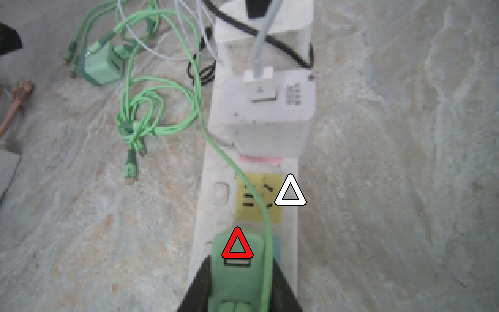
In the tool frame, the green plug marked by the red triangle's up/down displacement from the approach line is two centimetres up.
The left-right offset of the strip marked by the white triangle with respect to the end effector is four centimetres to the right.
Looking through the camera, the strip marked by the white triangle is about thirteen centimetres away.
